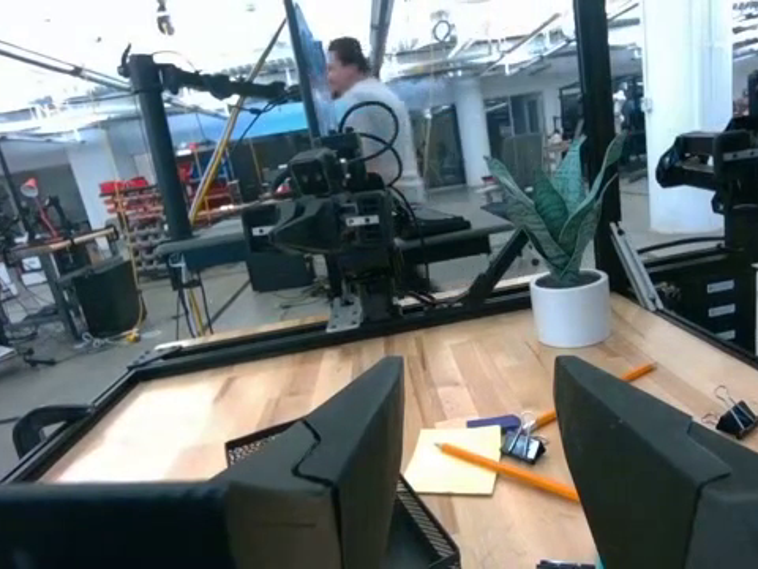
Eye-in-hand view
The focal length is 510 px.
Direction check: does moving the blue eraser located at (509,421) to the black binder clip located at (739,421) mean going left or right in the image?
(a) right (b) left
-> a
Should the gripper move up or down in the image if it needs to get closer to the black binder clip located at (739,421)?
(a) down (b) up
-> a
